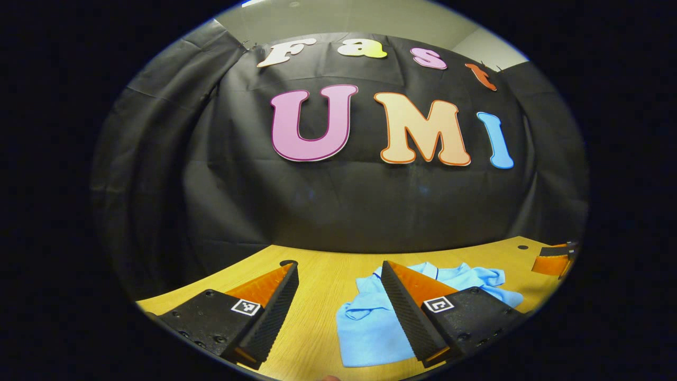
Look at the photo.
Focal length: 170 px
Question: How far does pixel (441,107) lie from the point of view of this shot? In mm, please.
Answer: Around 436 mm

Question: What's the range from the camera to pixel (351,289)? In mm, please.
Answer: Around 297 mm

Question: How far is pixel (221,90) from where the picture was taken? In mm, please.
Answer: Around 487 mm

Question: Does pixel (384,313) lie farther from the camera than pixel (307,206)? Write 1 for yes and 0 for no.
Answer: 0

